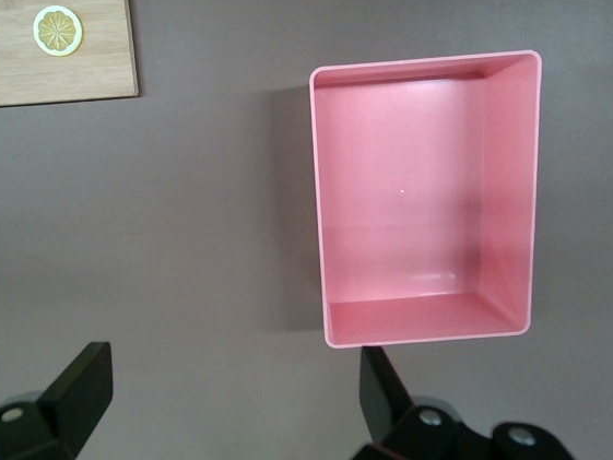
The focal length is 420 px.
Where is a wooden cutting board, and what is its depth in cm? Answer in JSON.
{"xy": [21, 74], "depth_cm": 52.8}
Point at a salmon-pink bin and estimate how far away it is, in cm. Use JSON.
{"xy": [426, 142], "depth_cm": 54.6}
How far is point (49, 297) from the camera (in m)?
0.596
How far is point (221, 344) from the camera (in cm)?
60.8
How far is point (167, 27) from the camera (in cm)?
52.4
